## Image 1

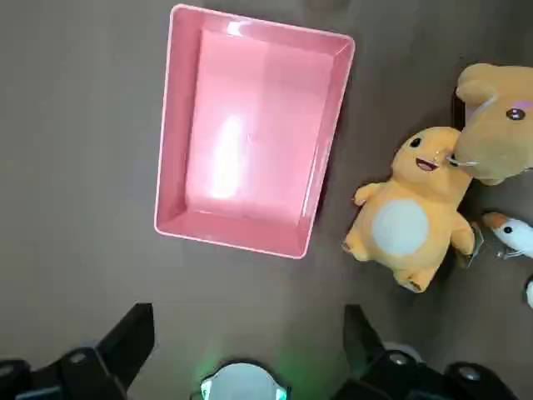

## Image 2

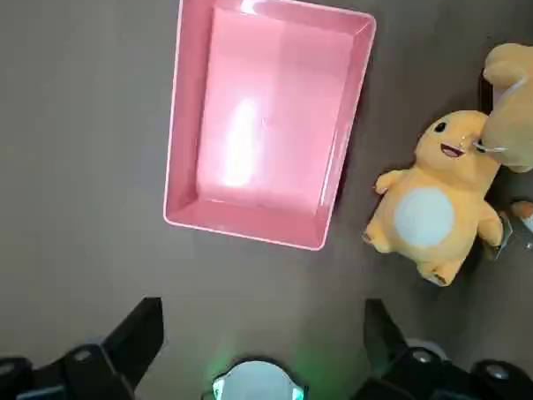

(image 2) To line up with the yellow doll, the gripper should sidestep right.
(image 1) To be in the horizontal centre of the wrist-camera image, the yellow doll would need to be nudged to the left.
